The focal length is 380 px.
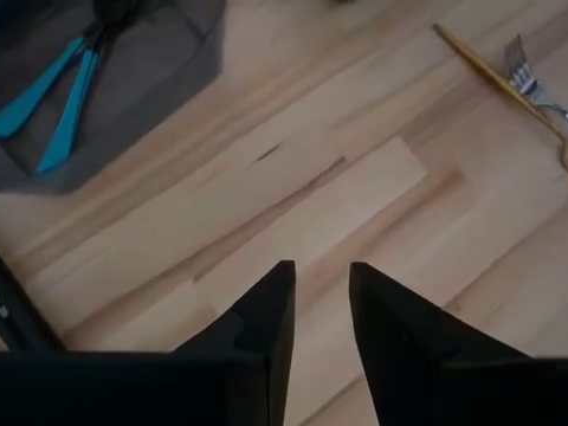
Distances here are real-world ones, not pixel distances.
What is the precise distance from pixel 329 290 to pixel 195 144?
0.156m

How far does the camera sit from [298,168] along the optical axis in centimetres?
30.9

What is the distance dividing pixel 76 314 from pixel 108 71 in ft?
0.612

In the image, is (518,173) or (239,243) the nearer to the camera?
(239,243)

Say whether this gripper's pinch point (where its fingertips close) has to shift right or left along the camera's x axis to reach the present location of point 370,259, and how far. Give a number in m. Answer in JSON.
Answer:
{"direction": "right", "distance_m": 0.057}

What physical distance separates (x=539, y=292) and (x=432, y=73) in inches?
8.18

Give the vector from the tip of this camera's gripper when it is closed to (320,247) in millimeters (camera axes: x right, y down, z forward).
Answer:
(16, 8, 195)

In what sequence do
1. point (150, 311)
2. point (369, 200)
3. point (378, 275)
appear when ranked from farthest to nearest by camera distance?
point (369, 200) → point (150, 311) → point (378, 275)

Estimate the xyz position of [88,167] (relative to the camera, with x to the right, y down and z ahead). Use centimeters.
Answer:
(-14.9, -3.5, 29.4)

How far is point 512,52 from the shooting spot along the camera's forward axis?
0.338 meters

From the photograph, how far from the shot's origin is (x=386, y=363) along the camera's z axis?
0.255 feet

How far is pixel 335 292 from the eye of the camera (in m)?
0.300

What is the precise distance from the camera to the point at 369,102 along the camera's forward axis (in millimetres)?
322

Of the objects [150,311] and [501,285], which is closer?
[150,311]

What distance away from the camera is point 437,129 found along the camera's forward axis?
0.324 m

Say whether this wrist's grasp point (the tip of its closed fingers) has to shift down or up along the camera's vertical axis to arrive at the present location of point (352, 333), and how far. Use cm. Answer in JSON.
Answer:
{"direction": "down", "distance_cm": 7.4}

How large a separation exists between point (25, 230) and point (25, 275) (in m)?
0.033

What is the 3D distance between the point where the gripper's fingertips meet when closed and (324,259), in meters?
0.195

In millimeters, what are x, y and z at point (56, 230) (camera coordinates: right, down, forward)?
(-169, 13, 286)

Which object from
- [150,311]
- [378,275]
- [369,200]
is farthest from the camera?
[369,200]

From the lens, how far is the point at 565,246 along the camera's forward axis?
32.2cm

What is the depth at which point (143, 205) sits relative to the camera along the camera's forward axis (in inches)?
11.60

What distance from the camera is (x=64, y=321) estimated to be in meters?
0.279

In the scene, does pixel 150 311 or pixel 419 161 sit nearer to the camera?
pixel 150 311

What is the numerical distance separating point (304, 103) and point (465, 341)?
0.913 ft

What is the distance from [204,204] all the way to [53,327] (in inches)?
5.48

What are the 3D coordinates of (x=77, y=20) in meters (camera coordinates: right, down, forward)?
(-0.162, -0.151, 0.303)
